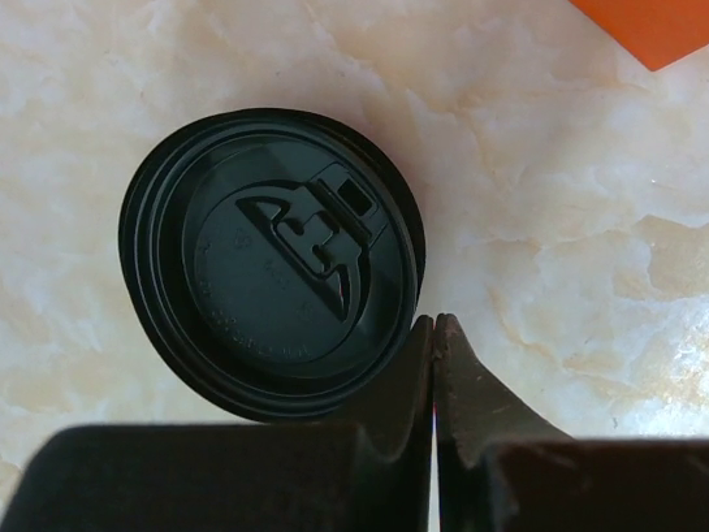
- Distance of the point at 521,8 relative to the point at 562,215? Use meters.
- 0.070 meters.
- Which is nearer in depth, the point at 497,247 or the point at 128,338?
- The point at 497,247.
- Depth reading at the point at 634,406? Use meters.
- 0.193 meters.
